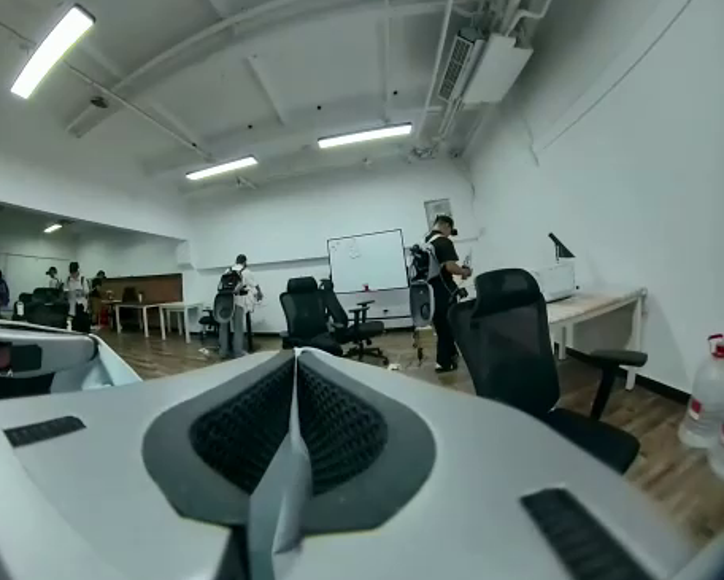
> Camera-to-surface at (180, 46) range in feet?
3.3
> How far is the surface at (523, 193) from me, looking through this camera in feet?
8.8
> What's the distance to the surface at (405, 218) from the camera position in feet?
13.5
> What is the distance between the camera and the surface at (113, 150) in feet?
6.6
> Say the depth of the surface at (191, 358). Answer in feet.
10.0
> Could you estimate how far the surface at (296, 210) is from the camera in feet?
13.5
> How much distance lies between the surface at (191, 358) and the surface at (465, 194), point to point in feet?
17.3
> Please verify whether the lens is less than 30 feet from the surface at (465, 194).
Yep.
